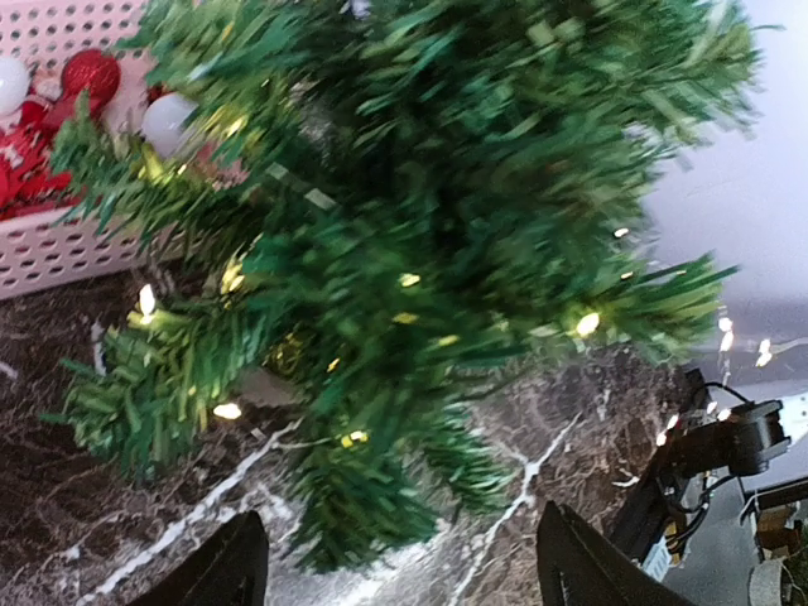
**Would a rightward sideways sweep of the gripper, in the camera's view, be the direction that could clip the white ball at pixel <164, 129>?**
No.

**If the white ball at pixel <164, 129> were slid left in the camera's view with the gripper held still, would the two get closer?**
No.

